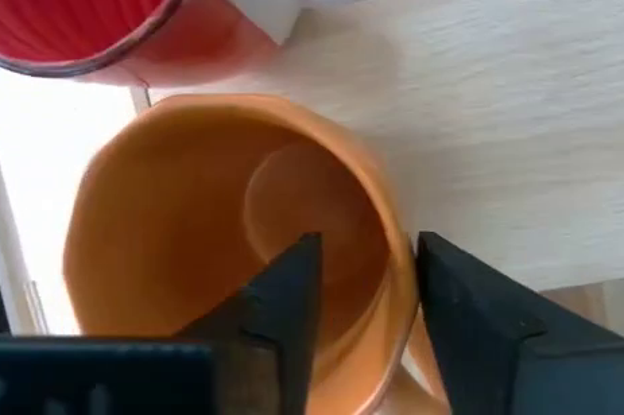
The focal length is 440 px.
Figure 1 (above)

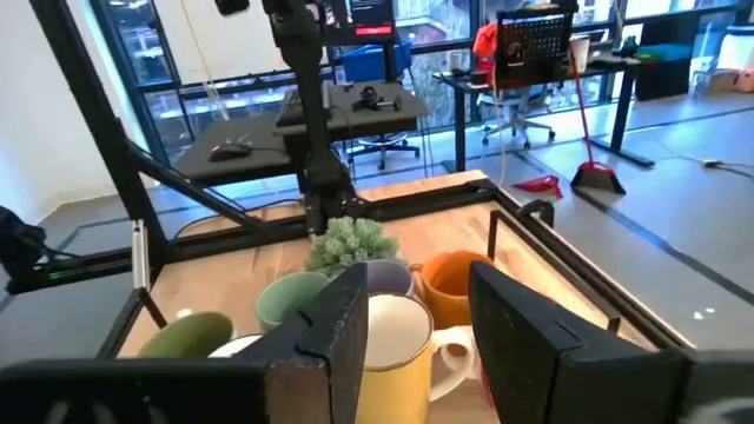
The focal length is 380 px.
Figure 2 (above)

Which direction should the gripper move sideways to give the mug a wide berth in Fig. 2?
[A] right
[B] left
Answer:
A
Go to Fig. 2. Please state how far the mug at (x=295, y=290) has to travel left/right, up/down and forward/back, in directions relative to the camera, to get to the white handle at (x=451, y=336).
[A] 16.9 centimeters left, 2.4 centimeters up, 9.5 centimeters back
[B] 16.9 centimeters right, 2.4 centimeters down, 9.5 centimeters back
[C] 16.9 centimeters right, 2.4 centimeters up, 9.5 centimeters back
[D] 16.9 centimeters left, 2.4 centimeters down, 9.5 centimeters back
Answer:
B
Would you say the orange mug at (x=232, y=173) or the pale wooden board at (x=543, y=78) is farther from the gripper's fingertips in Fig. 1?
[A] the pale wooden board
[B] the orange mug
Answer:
A
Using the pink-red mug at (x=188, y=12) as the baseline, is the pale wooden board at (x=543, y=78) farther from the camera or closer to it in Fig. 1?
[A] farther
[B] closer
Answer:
A
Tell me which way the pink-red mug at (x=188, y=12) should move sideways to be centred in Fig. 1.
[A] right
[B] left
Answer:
A
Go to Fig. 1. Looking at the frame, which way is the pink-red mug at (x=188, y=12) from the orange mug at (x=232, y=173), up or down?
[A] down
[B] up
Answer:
B
